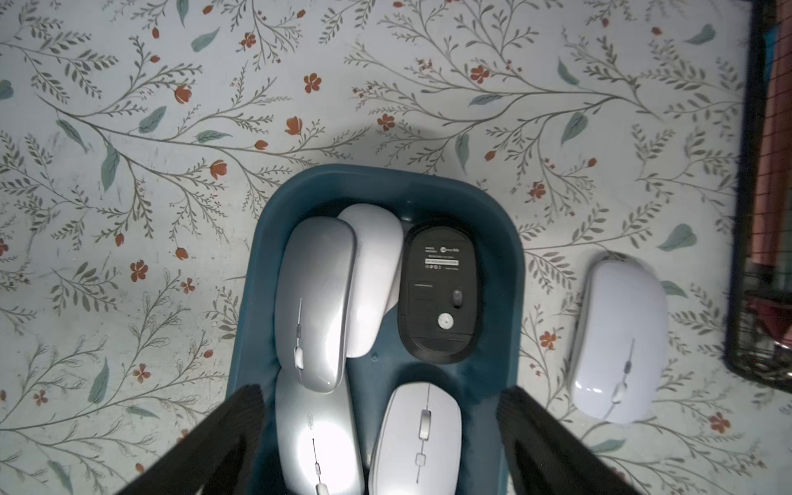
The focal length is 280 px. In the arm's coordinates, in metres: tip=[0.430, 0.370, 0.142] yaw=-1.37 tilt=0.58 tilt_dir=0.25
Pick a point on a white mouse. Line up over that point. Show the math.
White mouse: pixel (375, 224)
Spot straight below the gripper: (392, 333)
Gap right in the image ≈ -0.012 m
Gap up in the image ≈ 0.076 m
Image right, in the arm's axes = (cos(yaw), sin(yaw)) = (cos(-1.37), sin(-1.37)) = (0.199, -0.980)
Image up, in the arm's axes = (-sin(yaw), cos(yaw)) = (0.980, 0.199)
Move = gap right × image right + gap up × image up = -0.012 × (0.199, -0.980) + 0.076 × (0.980, 0.199) = (0.072, 0.027) m
New position = tip + move = (0.430, 0.370) + (0.072, 0.027) = (0.502, 0.397) m
Length of the move = √(0.072² + 0.027²) = 0.077 m
Lined up before the move (within 0.02 m)? 0.077 ≥ 0.02, so no
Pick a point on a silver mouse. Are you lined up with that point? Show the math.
Silver mouse: pixel (314, 277)
Spot straight below the gripper: (392, 333)
Gap right in the image ≈ -0.048 m
Gap up in the image ≈ 0.039 m
Image right, in the arm's axes = (cos(yaw), sin(yaw)) = (cos(-1.37), sin(-1.37)) = (0.199, -0.980)
Image up, in the arm's axes = (-sin(yaw), cos(yaw)) = (0.980, 0.199)
Move = gap right × image right + gap up × image up = -0.048 × (0.199, -0.980) + 0.039 × (0.980, 0.199) = (0.029, 0.055) m
New position = tip + move = (0.430, 0.370) + (0.029, 0.055) = (0.459, 0.425) m
Length of the move = √(0.029² + 0.055²) = 0.062 m
Lined up (within 0.02 m)? 0.062 ≥ 0.02, so no
